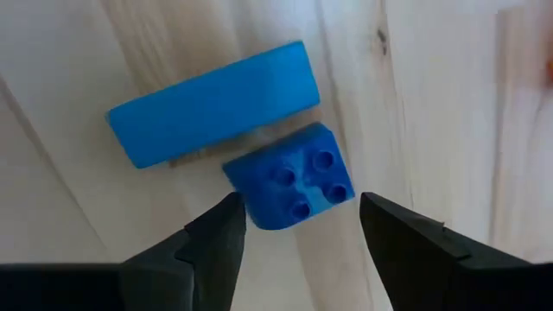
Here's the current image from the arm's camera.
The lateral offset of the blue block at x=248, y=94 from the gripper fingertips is 2.2cm left.
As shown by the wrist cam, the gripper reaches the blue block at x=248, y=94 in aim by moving up.
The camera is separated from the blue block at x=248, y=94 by 10.1cm.
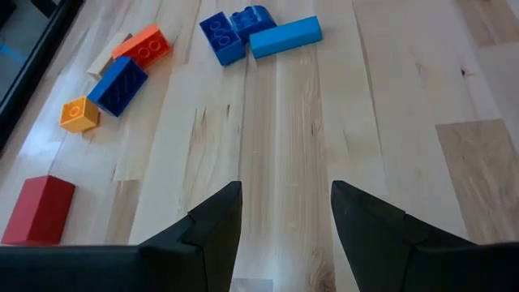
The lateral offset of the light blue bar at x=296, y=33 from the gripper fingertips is 2.5cm right.
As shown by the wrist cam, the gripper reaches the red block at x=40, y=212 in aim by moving down.
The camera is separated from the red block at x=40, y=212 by 23.7cm.
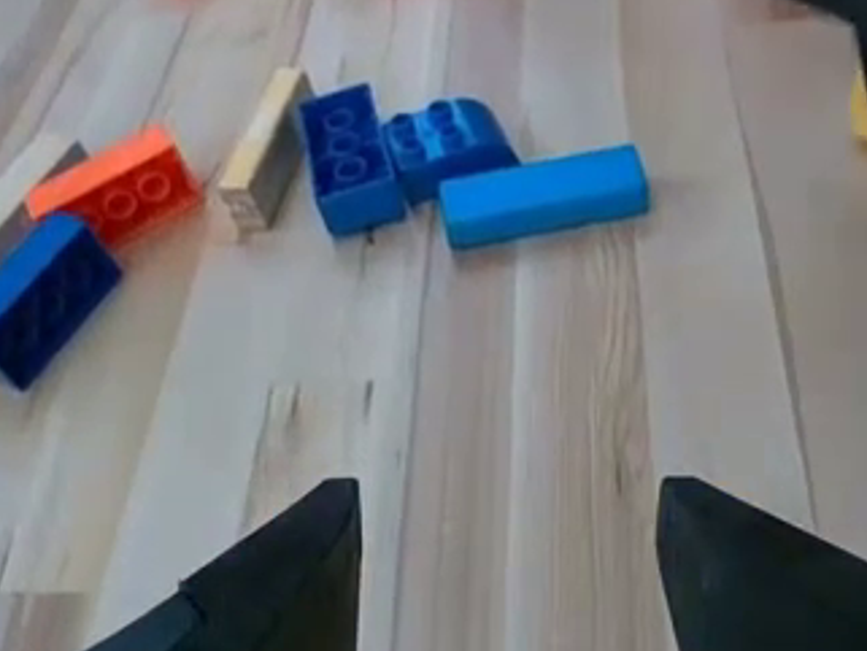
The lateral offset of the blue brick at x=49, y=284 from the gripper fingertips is 15.7cm left.
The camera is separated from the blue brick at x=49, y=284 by 33.8cm.
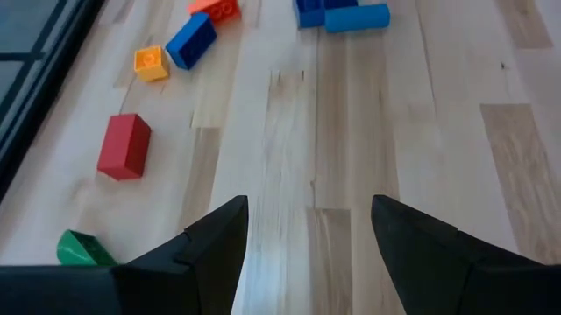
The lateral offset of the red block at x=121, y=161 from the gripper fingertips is 16.3cm left.
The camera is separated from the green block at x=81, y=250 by 23.0cm.
